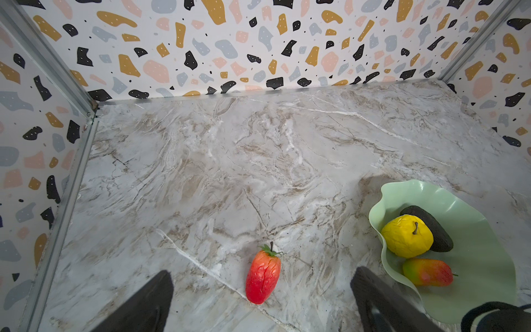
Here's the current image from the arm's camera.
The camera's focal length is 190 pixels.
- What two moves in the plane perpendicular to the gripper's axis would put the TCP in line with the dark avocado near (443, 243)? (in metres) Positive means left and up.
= [-0.327, -0.163]
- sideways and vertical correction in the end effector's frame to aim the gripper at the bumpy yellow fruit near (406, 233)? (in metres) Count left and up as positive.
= [-0.247, -0.135]
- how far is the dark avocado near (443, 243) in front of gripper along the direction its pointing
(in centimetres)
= 17.8
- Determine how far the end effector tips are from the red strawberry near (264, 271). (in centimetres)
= 20.9
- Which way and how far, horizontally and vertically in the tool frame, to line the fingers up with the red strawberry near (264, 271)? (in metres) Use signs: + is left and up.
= [-0.006, -0.163]
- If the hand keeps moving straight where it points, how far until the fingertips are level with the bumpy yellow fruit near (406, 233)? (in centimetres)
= 17.3
